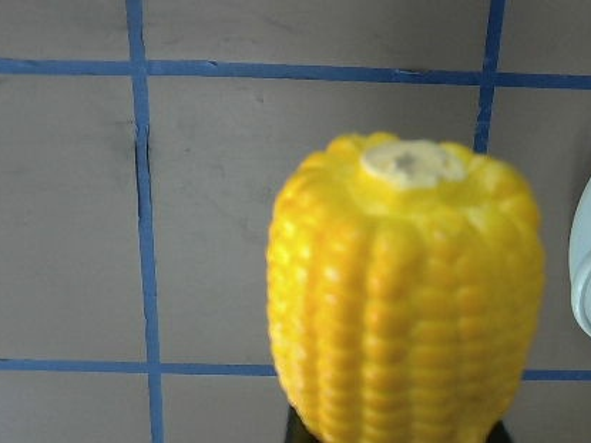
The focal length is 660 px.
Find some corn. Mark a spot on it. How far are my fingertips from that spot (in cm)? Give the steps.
Where the fingertips would meet: pixel (386, 421), depth: about 16.0 cm
Corn: pixel (406, 254), depth: about 10.2 cm
Ahead = object depth - fingertip depth = 10.2 - 16.0 = -5.8 cm
Right of the fingertips: about -0.1 cm
Down from the fingertips: about -4.7 cm
Straight-line distance = sqrt(ahead^2 + right^2 + down^2) = sqrt((-5.8)^2 + (-0.1)^2 + (-4.7)^2) = 7.5 cm
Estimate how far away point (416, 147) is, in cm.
11.6
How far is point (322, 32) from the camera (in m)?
0.44
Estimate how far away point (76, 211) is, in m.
0.48
